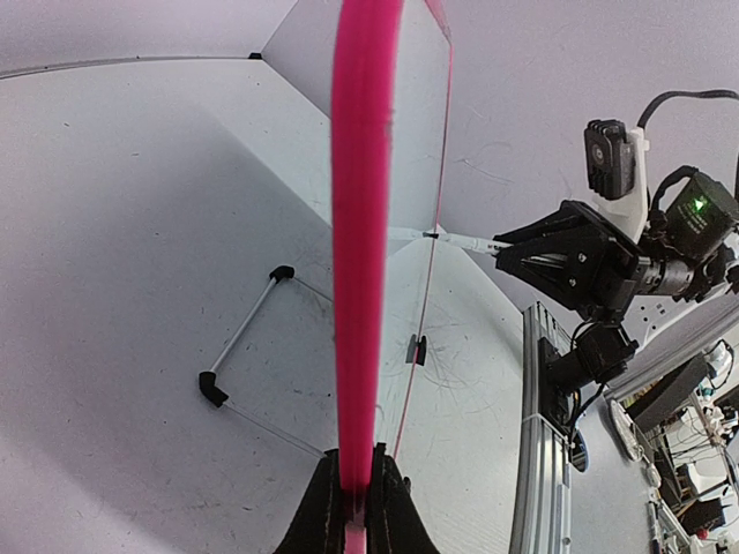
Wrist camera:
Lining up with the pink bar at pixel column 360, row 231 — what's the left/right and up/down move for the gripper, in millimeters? left 0 / up 71
